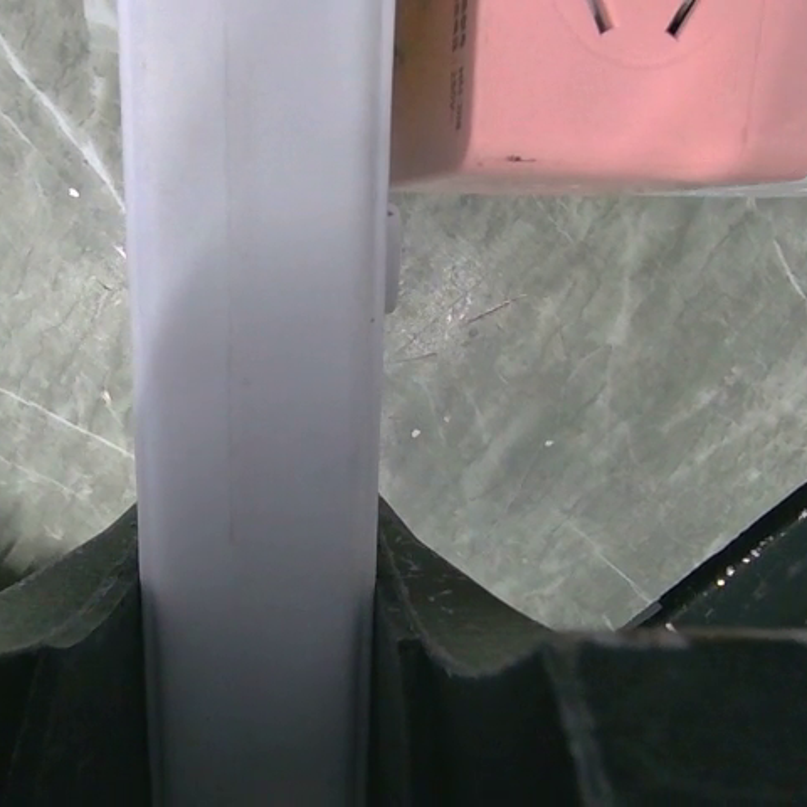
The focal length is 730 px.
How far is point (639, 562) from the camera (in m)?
0.261
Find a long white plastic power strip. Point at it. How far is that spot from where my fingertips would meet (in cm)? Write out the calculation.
Where the fingertips would meet: pixel (275, 493), depth: about 14.9 cm
Long white plastic power strip: pixel (256, 76), depth: about 7.9 cm
Ahead = object depth - fingertip depth = 7.9 - 14.9 = -7.0 cm
Right of the fingertips: about 0.1 cm
Down from the fingertips: about -5.3 cm
Straight-line distance = sqrt(ahead^2 + right^2 + down^2) = sqrt((-7.0)^2 + 0.1^2 + (-5.3)^2) = 8.8 cm
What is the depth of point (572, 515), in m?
0.251
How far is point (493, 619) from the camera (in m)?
0.079
